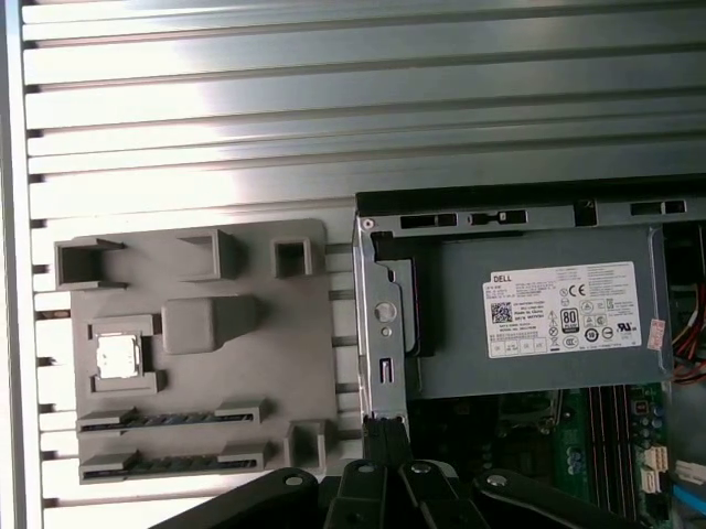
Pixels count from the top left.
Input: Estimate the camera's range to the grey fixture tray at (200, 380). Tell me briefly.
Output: Its depth is about 14.3in.
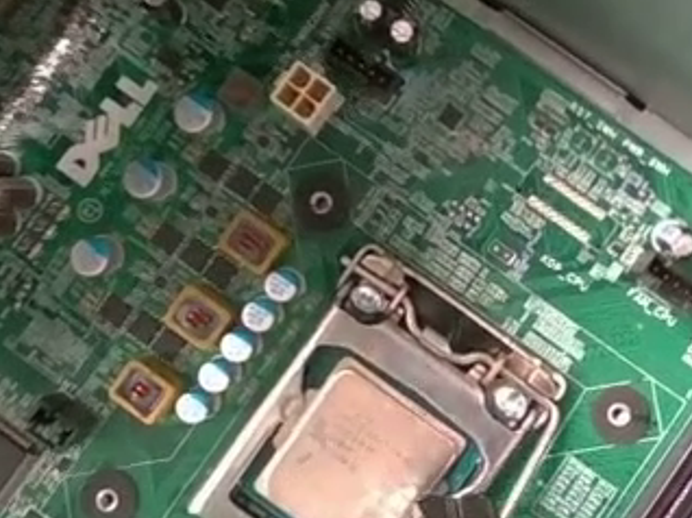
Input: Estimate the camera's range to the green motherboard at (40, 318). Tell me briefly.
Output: Its depth is about 7.3in.
